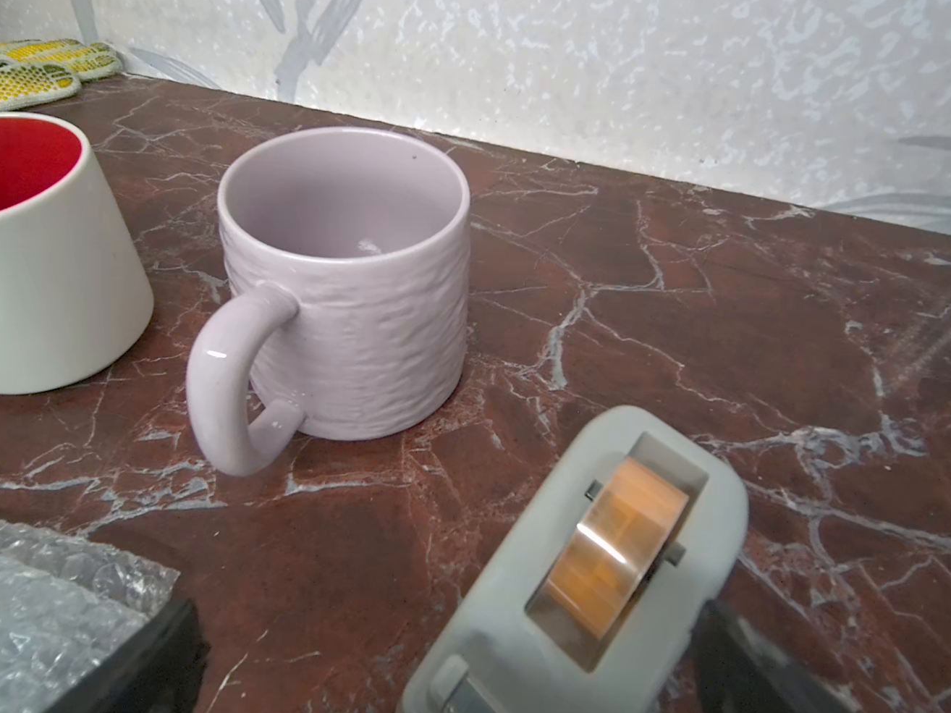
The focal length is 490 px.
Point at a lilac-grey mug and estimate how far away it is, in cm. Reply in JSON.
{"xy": [339, 325], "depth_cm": 16.4}
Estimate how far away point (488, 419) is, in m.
0.223
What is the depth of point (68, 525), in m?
0.179
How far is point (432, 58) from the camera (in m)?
0.408
